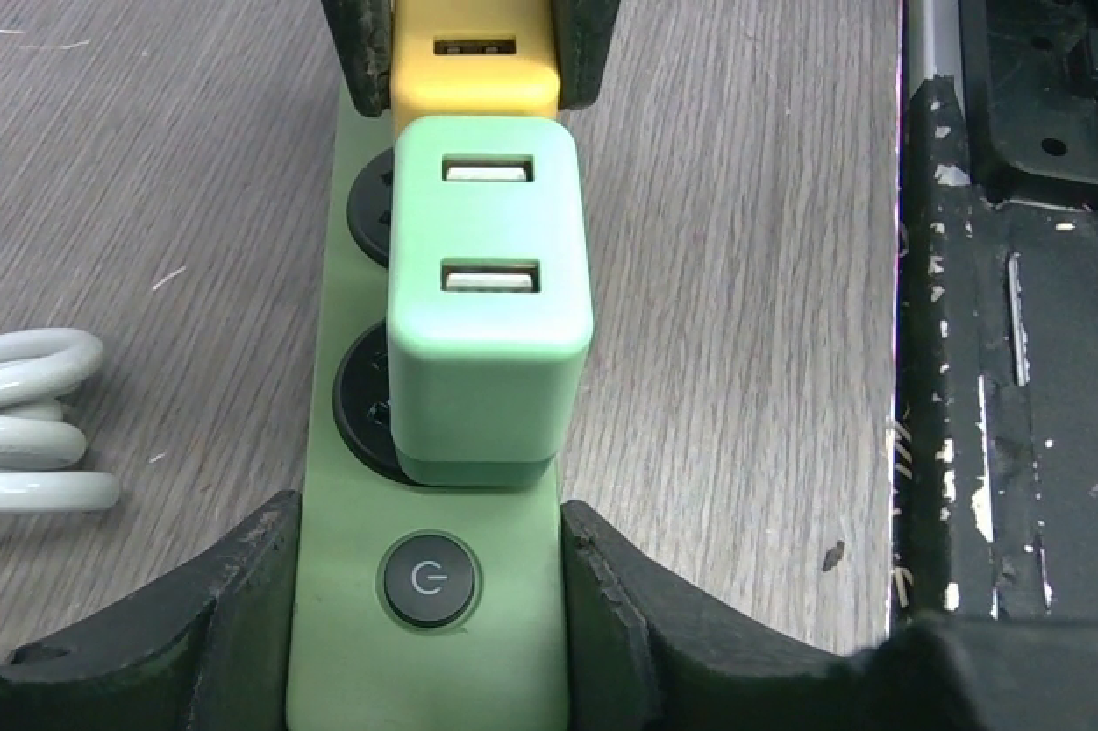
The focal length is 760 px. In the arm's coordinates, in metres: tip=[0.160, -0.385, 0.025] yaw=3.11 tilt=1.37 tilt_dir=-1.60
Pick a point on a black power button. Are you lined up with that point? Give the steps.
Black power button: pixel (427, 568)
Spot straight below the gripper: (427, 516)
Error right in the image ~ 0.001 m
Error up in the image ~ -0.016 m
Image right, in the arm's axes = (cos(yaw), sin(yaw)) = (cos(3.11), sin(3.11)) = (-1.000, 0.032)
Image up, in the arm's axes = (-sin(yaw), cos(yaw)) = (-0.032, -1.000)
Move = error right * image right + error up * image up = 0.001 * (-1.000, 0.032) + (-0.016) * (-0.032, -1.000) = (0.000, 0.016) m
Target = tip + move = (0.160, -0.385) + (0.000, 0.016) = (0.160, -0.369) m
Distance to move = sqrt(0.000**2 + 0.016**2) = 0.016 m
Lined up (within 0.02 m)? 0.016 < 0.02, so yes
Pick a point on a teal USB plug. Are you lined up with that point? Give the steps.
Teal USB plug: pixel (488, 258)
Spot straight below the gripper: (427, 516)
Error right in the image ~ 0.010 m
Error up in the image ~ 0.010 m
Image right, in the arm's axes = (cos(yaw), sin(yaw)) = (cos(3.11), sin(3.11)) = (-1.000, 0.032)
Image up, in the arm's axes = (-sin(yaw), cos(yaw)) = (-0.032, -1.000)
Move = error right * image right + error up * image up = 0.010 * (-1.000, 0.032) + 0.010 * (-0.032, -1.000) = (-0.010, -0.010) m
Target = tip + move = (0.160, -0.385) + (-0.010, -0.010) = (0.150, -0.395) m
Distance to move = sqrt((-0.010)**2 + (-0.010)**2) = 0.014 m
Lined up (within 0.02 m)? 0.014 < 0.02, so yes
